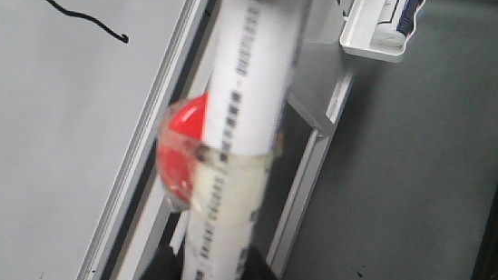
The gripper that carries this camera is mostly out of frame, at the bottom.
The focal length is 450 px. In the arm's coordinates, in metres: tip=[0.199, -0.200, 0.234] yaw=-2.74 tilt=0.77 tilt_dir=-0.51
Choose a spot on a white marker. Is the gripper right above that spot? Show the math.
White marker: at (260, 15)
Spot straight below the gripper: (429, 268)
Offset right in the image ≈ 0.035 m (measured parallel to the ground, though from here the point appears left of the landing spot)
Offset up in the image ≈ 0.042 m
Image right, in the arm's axes = (cos(yaw), sin(yaw)) = (cos(-2.74), sin(-2.74)) = (-0.920, -0.391)
Image up, in the arm's axes = (-sin(yaw), cos(yaw)) = (0.391, -0.920)
Move = offset right × image right + offset up × image up = 0.035 × (-0.920, -0.391) + 0.042 × (0.391, -0.920) = (-0.016, -0.052) m
Goal = tip + move = (0.199, -0.200) + (-0.016, -0.052) = (0.183, -0.252) m
Length of the move = √((-0.016)² + (-0.052)²) = 0.054 m
Lined up (within 0.02 m)? 0.054 ≥ 0.02, so no
